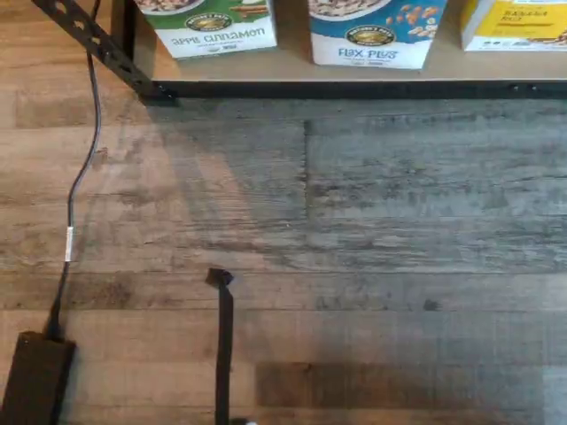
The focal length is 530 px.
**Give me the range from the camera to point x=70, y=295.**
I'd estimate 28.2 in.

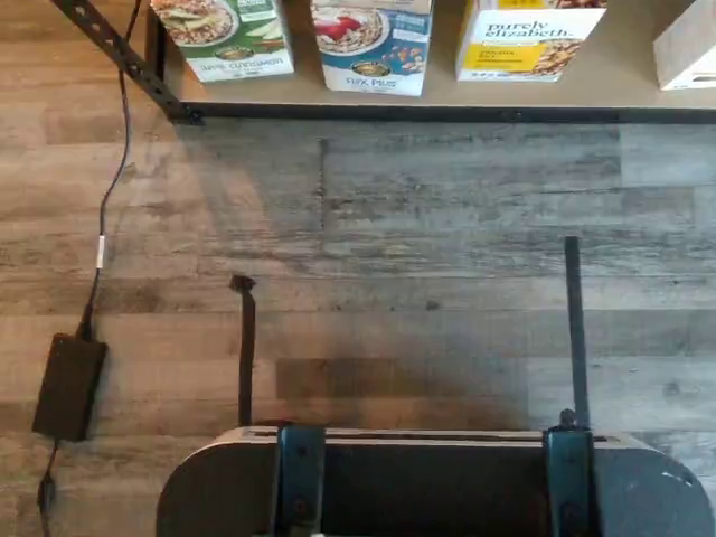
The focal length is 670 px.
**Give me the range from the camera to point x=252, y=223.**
I'd estimate 37.9 in.

